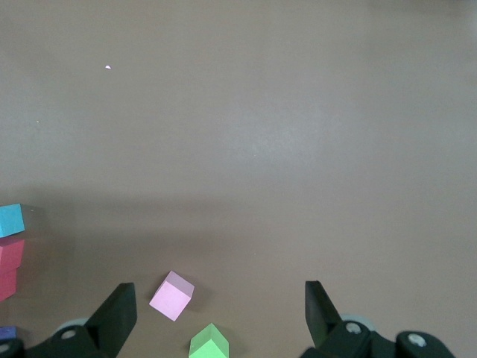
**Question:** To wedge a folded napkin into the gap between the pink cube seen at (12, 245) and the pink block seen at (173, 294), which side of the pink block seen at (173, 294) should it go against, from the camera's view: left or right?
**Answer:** left

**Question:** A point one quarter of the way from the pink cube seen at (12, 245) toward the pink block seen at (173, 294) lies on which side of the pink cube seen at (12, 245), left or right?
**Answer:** right

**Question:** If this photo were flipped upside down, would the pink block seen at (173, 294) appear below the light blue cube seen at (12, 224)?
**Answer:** no

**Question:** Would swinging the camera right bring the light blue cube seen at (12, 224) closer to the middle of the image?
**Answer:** no

